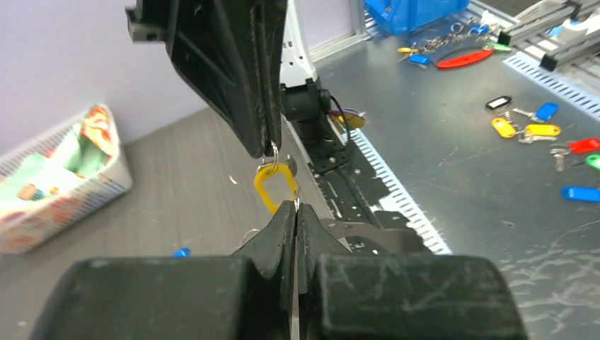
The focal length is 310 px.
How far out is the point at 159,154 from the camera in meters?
0.748

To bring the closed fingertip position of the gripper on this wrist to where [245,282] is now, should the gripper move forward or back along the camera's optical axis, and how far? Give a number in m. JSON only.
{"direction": "back", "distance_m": 0.110}

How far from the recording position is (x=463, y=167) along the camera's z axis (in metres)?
0.515

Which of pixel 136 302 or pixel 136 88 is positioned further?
pixel 136 88

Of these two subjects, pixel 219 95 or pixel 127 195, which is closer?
pixel 219 95

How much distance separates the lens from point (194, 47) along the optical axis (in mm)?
162

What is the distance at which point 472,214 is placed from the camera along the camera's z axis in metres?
0.463

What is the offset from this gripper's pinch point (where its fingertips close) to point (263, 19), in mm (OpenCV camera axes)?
(-15, -91, -3)

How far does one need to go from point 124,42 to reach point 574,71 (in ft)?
3.047

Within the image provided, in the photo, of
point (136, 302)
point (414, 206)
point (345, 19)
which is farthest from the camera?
point (345, 19)

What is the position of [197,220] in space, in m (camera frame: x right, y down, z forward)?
(-0.201, 0.095, 0.597)

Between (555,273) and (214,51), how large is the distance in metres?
0.480

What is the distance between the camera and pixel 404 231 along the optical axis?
47.4 centimetres

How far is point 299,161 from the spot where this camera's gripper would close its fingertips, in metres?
0.474

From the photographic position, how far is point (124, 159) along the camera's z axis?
0.674 metres

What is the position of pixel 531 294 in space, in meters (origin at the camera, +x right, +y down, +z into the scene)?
(0.293, 0.155, 0.383)

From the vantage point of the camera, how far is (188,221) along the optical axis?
600mm

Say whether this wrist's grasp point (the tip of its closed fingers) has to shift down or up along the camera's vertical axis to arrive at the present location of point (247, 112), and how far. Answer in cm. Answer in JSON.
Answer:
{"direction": "up", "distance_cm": 4.8}

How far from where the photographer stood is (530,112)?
1.790 feet

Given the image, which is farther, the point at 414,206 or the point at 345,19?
the point at 345,19

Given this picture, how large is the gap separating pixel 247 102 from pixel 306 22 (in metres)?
0.723

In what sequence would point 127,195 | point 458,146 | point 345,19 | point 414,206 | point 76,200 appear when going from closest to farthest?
point 414,206 → point 458,146 → point 76,200 → point 127,195 → point 345,19

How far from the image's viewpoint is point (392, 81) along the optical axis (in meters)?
0.692

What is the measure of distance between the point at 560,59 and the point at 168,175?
835 mm

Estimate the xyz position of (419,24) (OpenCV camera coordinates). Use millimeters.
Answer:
(307, -376, 775)

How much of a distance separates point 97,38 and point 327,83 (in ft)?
1.701

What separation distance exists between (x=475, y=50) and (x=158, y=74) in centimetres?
74.2
